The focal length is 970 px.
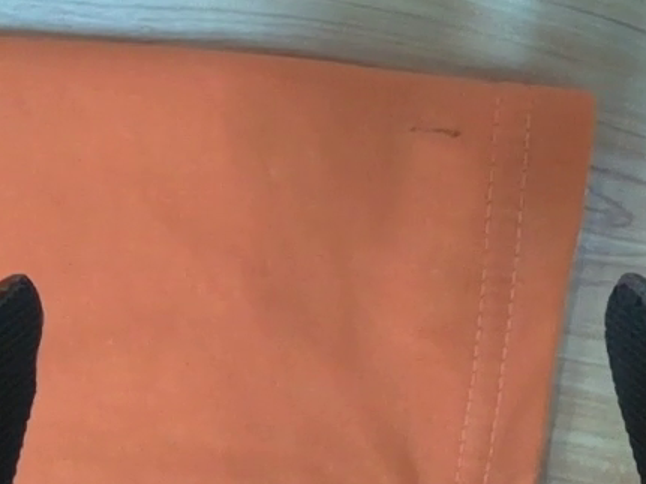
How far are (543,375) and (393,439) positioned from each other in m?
0.038

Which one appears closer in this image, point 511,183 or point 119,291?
point 511,183

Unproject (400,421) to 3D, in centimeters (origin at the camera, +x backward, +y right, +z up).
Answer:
(-22.8, 1.8, -4.1)

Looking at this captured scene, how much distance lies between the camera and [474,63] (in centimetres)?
19.4

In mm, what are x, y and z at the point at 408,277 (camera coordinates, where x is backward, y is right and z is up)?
(-214, 19, -8)

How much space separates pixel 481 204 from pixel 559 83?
0.100 ft

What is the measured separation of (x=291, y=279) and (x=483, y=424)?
0.056 metres

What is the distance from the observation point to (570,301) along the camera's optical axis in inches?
8.37

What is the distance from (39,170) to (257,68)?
5.5cm

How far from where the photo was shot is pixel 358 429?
23.0 cm

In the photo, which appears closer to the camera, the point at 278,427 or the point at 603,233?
the point at 603,233

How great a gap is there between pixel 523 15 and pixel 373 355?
0.083m

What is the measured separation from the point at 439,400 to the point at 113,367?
77mm

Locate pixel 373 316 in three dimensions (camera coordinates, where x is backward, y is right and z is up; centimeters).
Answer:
(-21.9, 1.2, -1.6)

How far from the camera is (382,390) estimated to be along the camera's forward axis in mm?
226

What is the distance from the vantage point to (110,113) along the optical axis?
20.6cm

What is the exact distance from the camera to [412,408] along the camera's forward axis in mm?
227

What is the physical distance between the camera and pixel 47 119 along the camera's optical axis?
8.21 inches

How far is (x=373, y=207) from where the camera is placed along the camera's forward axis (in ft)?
0.684

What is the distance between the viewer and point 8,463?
0.132 meters
